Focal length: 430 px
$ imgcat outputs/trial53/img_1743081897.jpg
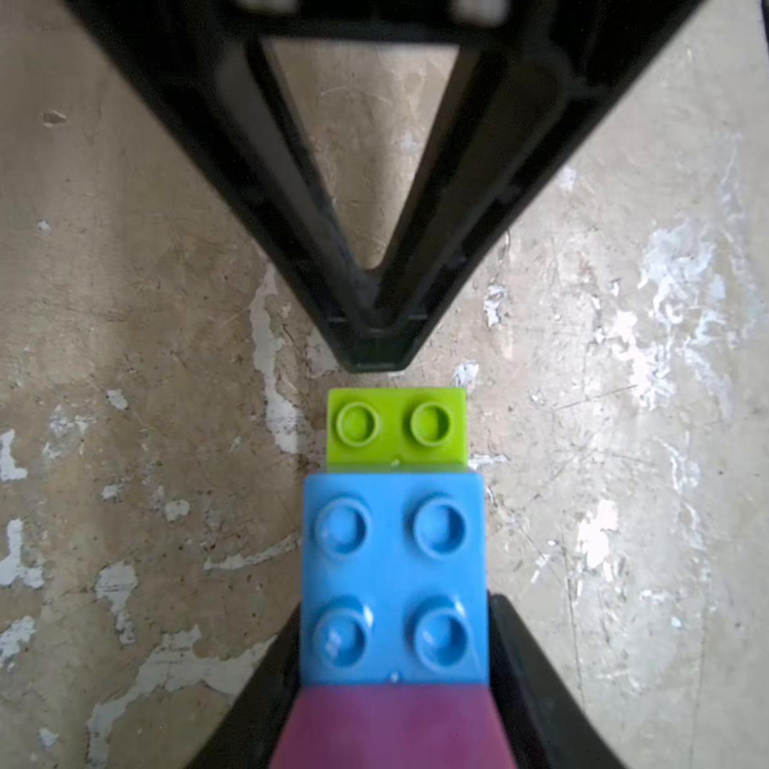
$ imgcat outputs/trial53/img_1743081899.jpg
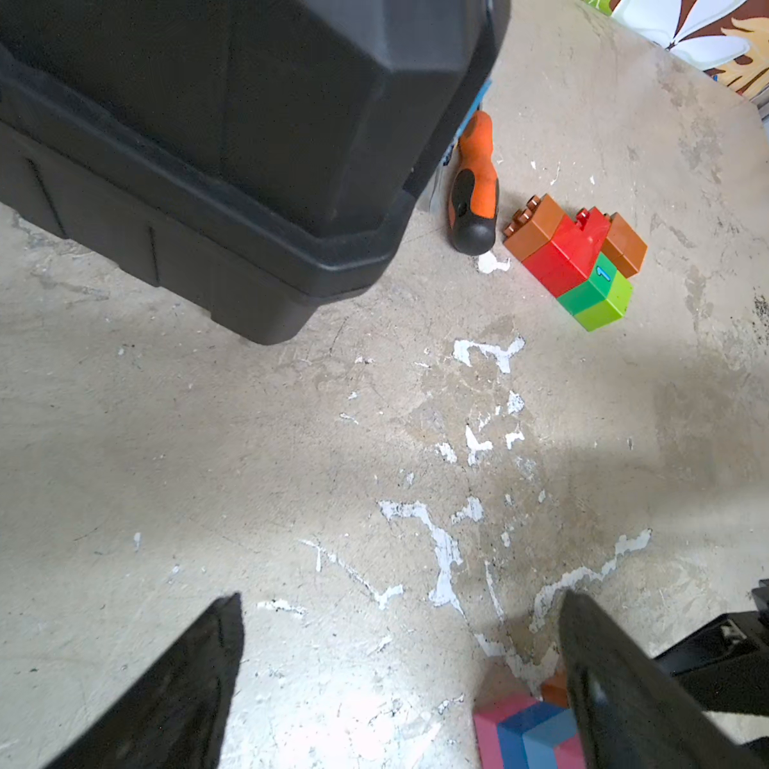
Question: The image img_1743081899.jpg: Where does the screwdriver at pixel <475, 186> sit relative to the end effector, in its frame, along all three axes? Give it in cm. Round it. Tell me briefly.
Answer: Shift 4 cm right, 7 cm up and 24 cm forward.

